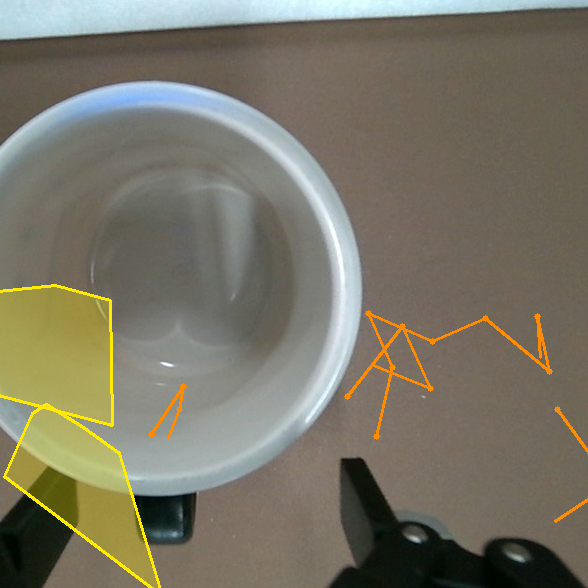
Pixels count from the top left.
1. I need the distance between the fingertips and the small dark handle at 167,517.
About 3.4 cm.
